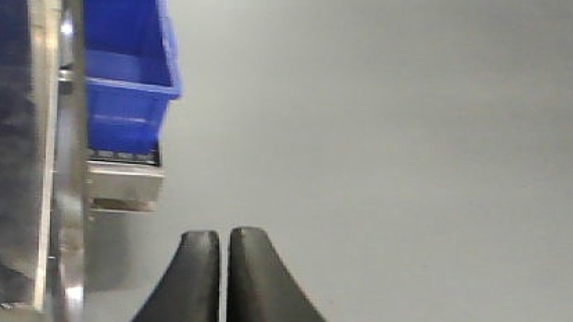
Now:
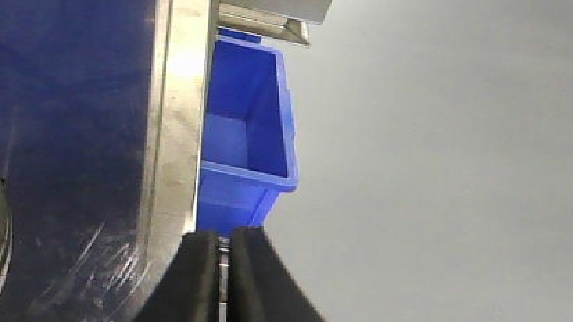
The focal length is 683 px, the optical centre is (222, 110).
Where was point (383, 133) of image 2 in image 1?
[268, 64]
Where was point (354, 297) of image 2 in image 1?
[250, 202]
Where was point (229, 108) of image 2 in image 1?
[120, 43]
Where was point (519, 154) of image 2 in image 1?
[388, 70]
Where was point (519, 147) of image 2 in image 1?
[388, 64]
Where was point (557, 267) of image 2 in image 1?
[423, 158]
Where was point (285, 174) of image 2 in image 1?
[170, 84]
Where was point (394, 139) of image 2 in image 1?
[278, 67]
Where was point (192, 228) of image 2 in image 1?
[56, 53]
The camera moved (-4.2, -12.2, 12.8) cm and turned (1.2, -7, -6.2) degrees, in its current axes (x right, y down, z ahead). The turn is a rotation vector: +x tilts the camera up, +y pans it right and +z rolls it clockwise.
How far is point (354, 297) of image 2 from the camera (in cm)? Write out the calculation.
In image 1: (250, 202)
Lens distortion: small
Corrected for the turn = (250, 202) rotated by (-1.2, 7, 6.2) degrees = (323, 225)
Disparity in y = 225 - 297 = -72 px
Pixels from centre = 225 - 110 = 115 px
Depth = (focal length · move down - pixels from centre · move ahead) / disparity = (683 · (-12.2) - 115 · 12.8) / (-72) = (-8332.6 - 1472) / (-72) = -9804.6 / (-72) = 136.2 cm
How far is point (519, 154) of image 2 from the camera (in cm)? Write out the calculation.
In image 1: (388, 70)
Lens distortion: small
Corrected for the turn = (388, 70) rotated by (-1.2, 7, 6.2) degrees = (482, 107)
Disparity in y = 107 - 154 = -47 px
Pixels from centre = 107 - 110 = -3 px
Depth = (focal length · move down - pixels from centre · move ahead) / disparity = (683 · (-12.2) - (-3) · 12.8) / (-47) = (-8332.6 - (-38.4)) / (-47) = -8294.2 / (-47) = 176.5 cm
